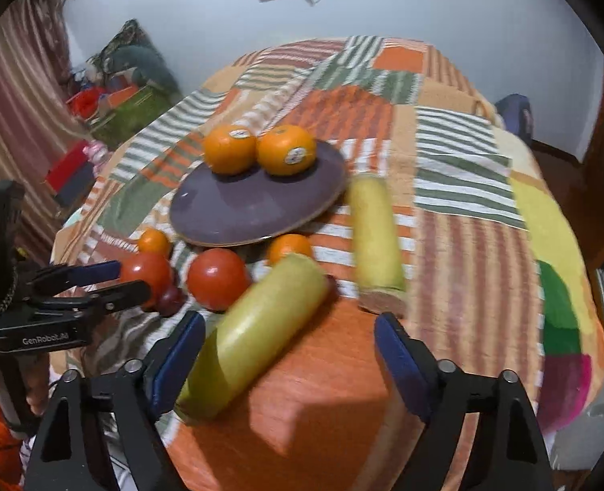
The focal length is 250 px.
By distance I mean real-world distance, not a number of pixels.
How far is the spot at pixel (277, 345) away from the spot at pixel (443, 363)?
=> 0.087 m
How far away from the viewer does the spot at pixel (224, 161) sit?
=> 0.254 m
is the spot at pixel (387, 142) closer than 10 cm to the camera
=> no
